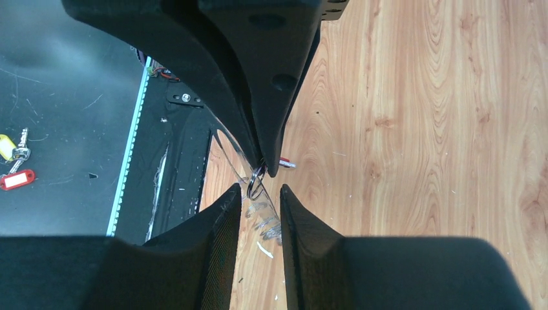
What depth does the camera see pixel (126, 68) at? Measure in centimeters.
Somewhere near 47 cm.
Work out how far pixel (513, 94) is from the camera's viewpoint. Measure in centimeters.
Maybe 49 cm.
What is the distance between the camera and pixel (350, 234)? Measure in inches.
Close to 17 in.
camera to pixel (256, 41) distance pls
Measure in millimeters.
Pixel (256, 41) sits about 61 mm away.
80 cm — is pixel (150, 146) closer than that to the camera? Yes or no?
Yes
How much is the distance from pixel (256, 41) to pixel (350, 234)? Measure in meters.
0.43 m
